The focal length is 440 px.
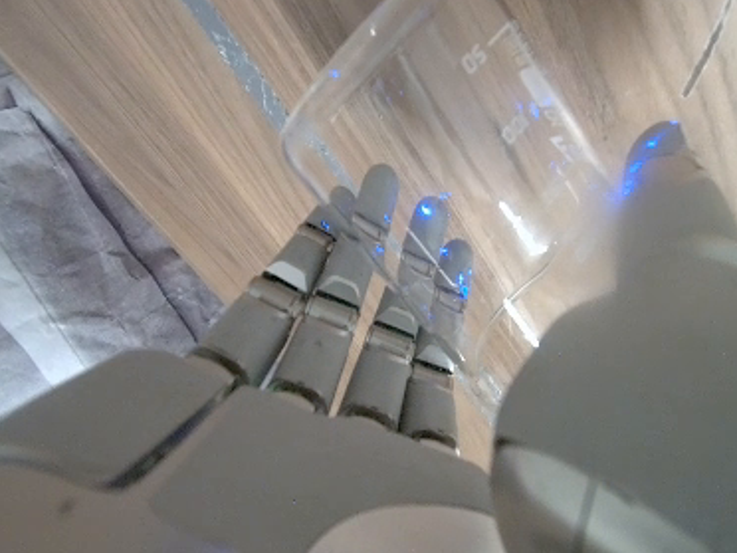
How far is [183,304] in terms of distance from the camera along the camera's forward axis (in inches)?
18.62

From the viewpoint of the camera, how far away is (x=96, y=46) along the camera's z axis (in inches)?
12.65

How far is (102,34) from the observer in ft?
1.015

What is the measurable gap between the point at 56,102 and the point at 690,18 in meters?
0.453

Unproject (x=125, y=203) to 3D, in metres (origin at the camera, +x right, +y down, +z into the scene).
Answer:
(-0.233, -0.064, 0.452)

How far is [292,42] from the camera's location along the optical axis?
230 mm

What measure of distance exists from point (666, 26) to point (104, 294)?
450mm

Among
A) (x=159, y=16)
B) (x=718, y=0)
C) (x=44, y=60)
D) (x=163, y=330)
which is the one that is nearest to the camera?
(x=718, y=0)

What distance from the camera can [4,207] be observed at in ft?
1.273

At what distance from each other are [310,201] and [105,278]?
24.5 cm

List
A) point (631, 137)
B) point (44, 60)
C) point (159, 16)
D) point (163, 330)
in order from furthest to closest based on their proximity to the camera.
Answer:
1. point (163, 330)
2. point (44, 60)
3. point (159, 16)
4. point (631, 137)

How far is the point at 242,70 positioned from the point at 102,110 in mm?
177

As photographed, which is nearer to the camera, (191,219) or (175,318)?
(191,219)

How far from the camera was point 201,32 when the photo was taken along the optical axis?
0.853 ft

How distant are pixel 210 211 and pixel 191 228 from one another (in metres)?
0.053

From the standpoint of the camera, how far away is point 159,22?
273mm

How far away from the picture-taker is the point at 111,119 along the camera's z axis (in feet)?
1.214

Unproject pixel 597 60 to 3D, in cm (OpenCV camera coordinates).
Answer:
(8.4, -7.2, 16.0)

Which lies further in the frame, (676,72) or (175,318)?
(175,318)

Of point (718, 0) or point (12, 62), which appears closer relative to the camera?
point (718, 0)

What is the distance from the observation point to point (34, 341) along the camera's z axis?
1.257 ft

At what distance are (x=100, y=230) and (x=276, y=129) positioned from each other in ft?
0.835

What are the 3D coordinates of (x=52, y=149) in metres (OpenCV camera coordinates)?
(-0.280, -0.103, 0.424)
